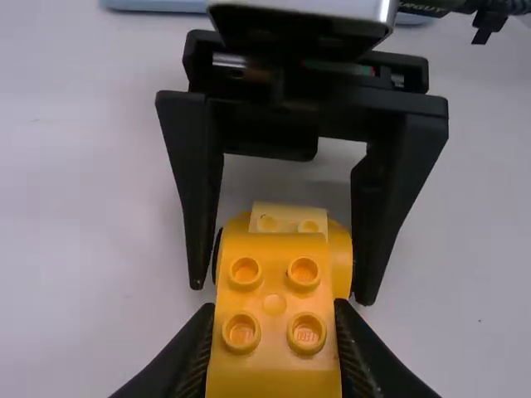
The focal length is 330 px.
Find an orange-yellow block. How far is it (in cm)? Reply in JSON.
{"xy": [274, 291], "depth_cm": 8.9}
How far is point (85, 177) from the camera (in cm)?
19.6
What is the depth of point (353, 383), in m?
0.068
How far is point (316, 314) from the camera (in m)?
0.083
